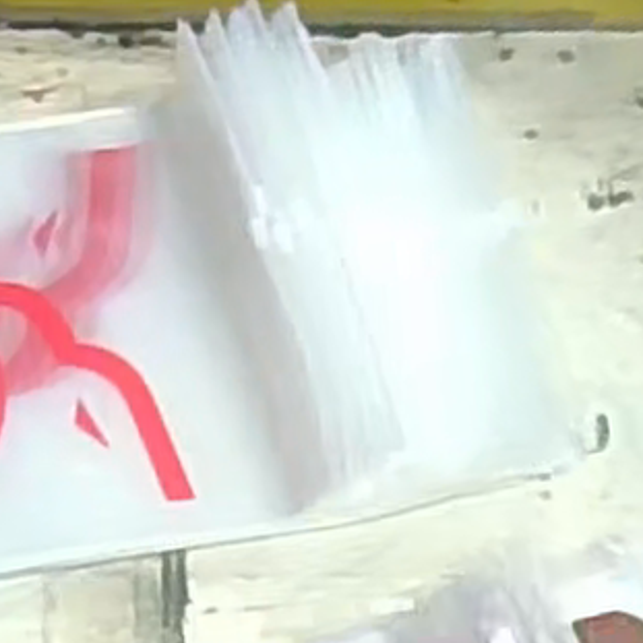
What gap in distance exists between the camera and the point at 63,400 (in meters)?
0.590

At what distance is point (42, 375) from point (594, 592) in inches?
9.11

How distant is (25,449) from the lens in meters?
0.579

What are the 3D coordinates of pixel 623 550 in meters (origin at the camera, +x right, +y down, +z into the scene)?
(0.114, 0.087, 0.570)

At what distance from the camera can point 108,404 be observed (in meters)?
0.590

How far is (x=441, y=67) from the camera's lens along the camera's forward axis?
2.148 feet

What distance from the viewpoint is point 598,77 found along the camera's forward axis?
709 mm

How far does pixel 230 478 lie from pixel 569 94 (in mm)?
259

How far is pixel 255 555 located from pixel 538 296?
0.171 m

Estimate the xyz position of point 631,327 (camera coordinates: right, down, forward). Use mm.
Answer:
(131, 3, 646)

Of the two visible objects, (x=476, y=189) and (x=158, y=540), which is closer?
(x=158, y=540)

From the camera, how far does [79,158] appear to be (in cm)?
63.9

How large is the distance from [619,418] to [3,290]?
0.858 ft

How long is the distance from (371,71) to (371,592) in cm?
21.9

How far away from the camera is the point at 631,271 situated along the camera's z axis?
660 millimetres

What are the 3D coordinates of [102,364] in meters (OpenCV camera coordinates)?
(-0.089, 0.018, 0.598)

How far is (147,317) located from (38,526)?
9.8 centimetres

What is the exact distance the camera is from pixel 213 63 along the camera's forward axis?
1.956ft

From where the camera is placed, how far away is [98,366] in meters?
0.598
